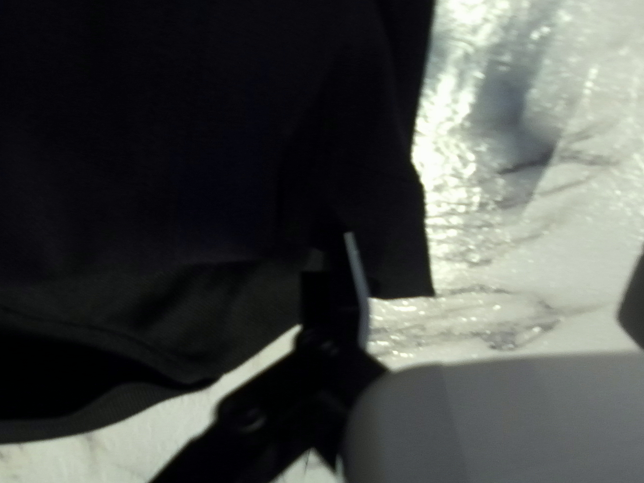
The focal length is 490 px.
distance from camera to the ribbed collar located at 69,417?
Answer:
0.155 m.
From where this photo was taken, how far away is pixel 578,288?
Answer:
0.217 m.
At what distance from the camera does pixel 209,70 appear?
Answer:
0.115 m.
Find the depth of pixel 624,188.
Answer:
0.185 m.
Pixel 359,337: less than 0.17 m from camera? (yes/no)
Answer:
Yes.
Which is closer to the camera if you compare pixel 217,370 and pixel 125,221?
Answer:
Pixel 125,221.
